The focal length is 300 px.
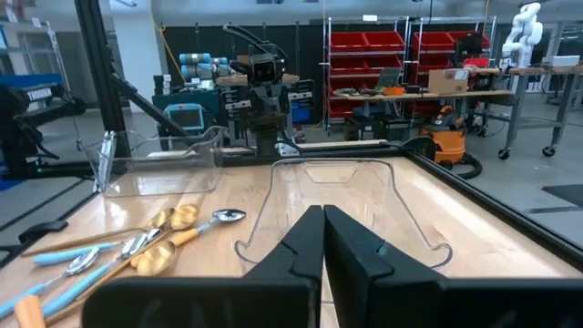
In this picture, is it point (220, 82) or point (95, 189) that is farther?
point (220, 82)

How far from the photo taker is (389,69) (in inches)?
148.64

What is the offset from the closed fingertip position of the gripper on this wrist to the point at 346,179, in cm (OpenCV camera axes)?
(10.5, 1.2, 52.8)

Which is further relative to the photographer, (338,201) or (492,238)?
(338,201)

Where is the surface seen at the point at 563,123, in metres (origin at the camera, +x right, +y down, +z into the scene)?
(2.920, -0.448, 3.144)

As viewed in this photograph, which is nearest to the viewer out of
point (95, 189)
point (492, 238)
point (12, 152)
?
point (492, 238)

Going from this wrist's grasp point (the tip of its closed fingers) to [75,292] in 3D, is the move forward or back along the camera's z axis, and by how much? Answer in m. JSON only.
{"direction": "forward", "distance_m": 0.224}

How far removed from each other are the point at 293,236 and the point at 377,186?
545 millimetres

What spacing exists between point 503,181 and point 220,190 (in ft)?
9.44

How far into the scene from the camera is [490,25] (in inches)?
173.35

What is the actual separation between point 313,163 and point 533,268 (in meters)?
0.48

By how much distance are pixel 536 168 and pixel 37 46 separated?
20.246 feet

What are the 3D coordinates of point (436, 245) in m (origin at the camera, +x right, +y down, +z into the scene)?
(0.197, 0.111, 0.401)

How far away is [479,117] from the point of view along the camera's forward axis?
3.92m

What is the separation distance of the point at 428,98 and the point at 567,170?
147.2 centimetres

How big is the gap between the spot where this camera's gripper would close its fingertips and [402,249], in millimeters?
333

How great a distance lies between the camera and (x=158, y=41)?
429.9cm

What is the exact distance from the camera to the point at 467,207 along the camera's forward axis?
19.54 inches

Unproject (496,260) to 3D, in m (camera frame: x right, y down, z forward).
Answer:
(0.256, 0.120, 0.366)

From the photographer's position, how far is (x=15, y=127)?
0.68m

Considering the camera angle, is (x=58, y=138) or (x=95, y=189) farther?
(x=58, y=138)

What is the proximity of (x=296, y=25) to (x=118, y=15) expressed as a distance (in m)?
2.57

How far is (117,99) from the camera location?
67.4 centimetres

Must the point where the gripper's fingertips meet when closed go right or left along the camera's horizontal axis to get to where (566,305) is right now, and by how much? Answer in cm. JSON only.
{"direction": "right", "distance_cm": 2.2}

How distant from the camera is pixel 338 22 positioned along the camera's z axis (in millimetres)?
4270

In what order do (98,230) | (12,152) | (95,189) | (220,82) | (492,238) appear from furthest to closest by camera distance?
(220,82) > (12,152) > (95,189) > (98,230) > (492,238)

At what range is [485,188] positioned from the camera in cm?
252.0
